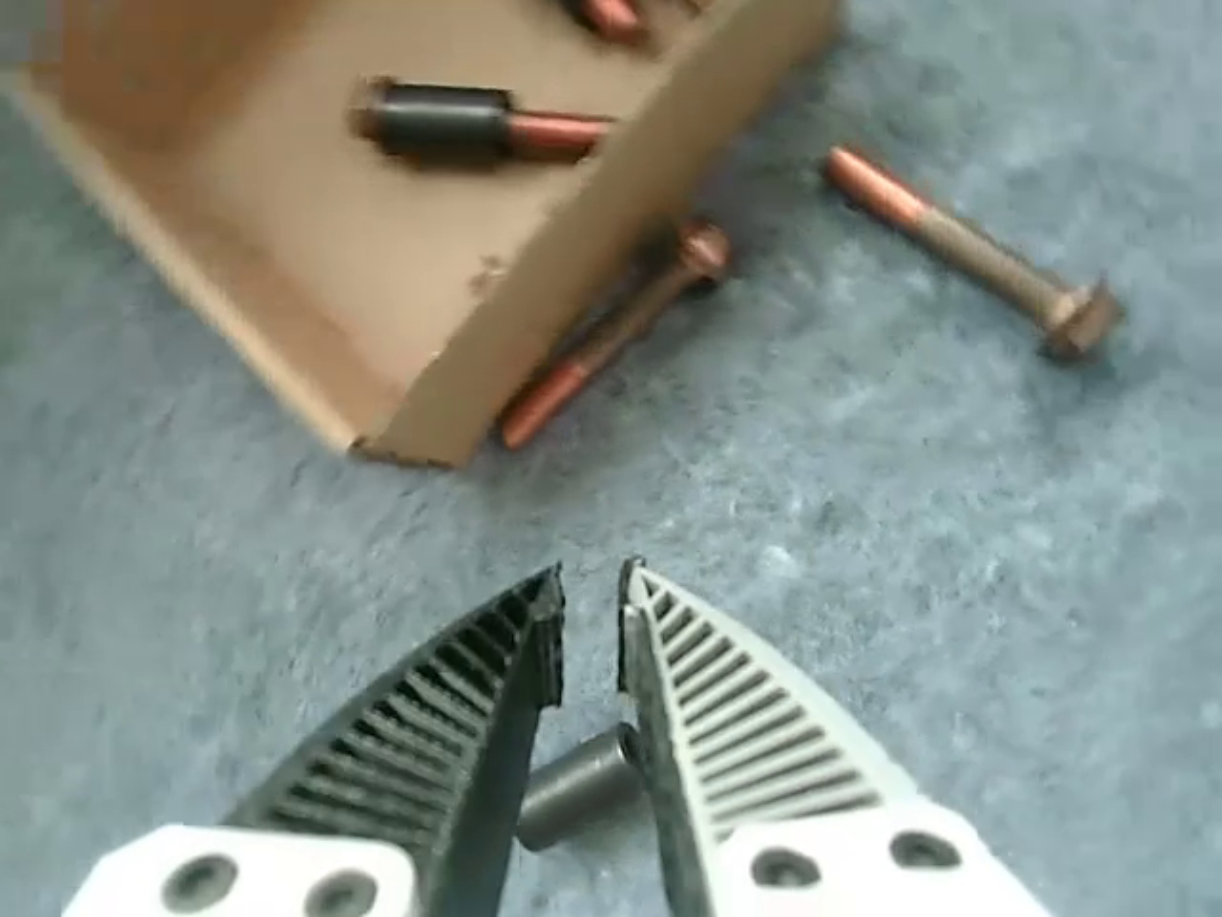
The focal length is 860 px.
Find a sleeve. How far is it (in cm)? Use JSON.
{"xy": [577, 788], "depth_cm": 20.1}
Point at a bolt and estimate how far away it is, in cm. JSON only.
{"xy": [611, 335], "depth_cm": 21.5}
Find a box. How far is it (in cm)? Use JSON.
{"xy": [631, 172], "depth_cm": 18.9}
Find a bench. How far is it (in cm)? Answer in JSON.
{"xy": [917, 575], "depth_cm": 19.5}
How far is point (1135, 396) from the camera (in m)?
0.19
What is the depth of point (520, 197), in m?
0.23
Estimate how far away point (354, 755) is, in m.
0.09
